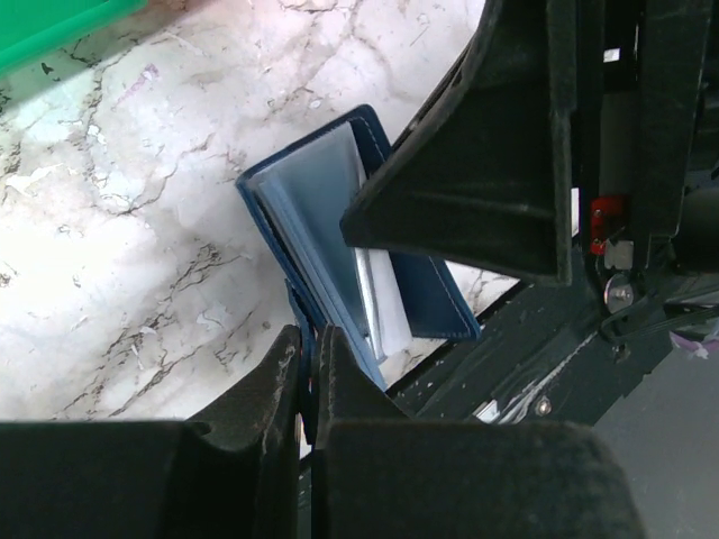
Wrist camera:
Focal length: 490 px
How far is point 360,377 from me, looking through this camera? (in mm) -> Around 100 mm.
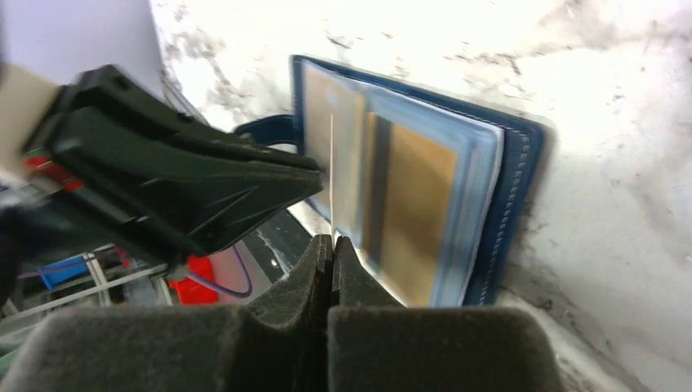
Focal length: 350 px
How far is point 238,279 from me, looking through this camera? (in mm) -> Around 564 mm.
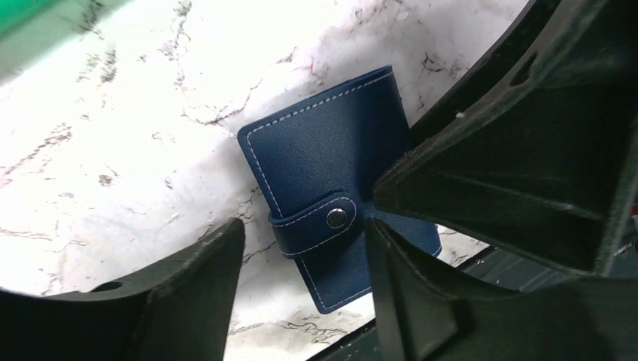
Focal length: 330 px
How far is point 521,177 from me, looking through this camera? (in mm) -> Around 102 mm.
